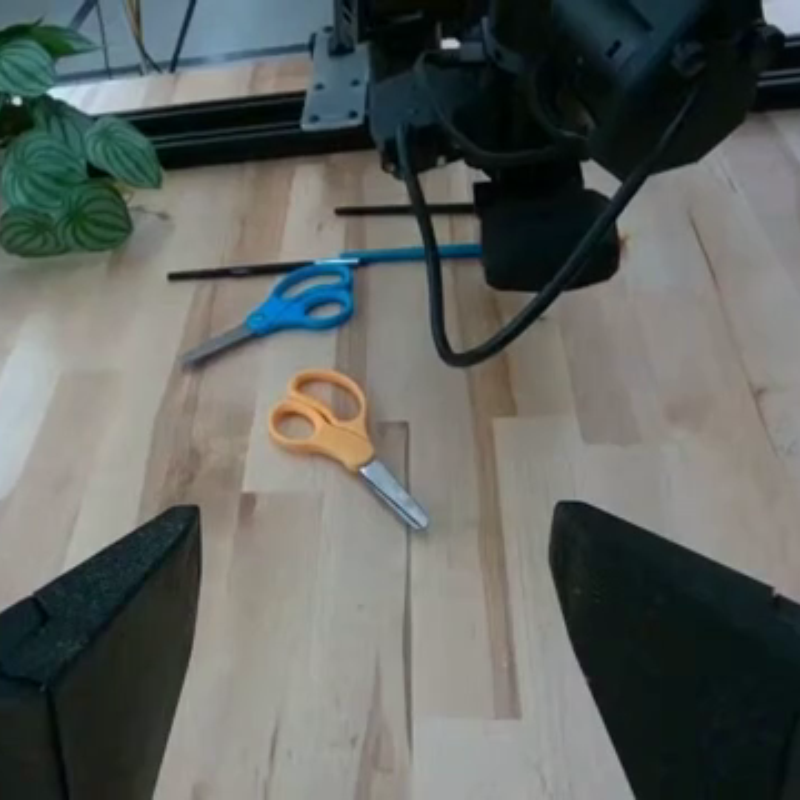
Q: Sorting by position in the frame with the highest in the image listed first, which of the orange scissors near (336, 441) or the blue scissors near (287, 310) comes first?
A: the blue scissors
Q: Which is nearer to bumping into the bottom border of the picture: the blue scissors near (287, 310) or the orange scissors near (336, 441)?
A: the orange scissors
